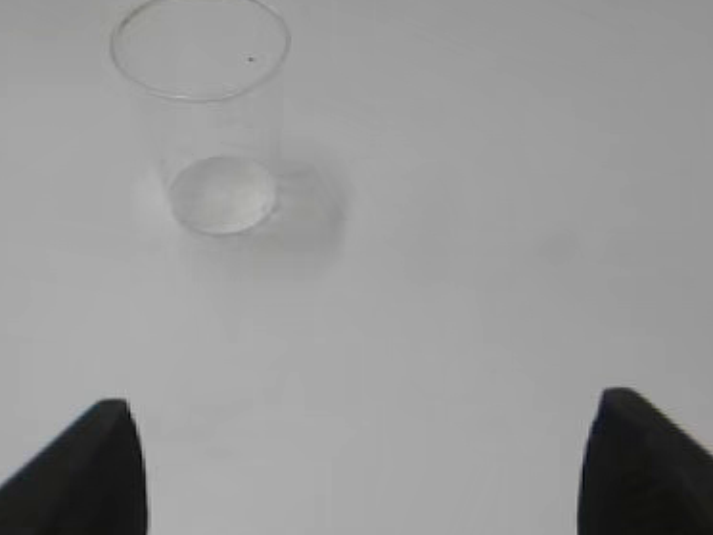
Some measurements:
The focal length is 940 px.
Of the surface at 685,219 and the surface at 102,512, nearest the camera position is the surface at 102,512.
The surface at 351,93 has a depth from the camera of 50.8cm.
Comparing the surface at 60,528 with the surface at 255,451, the object at greater depth is the surface at 255,451.
Measured from the camera, the surface at 436,18 is 55.0cm away.
The depth of the surface at 620,43 is 53.7cm.
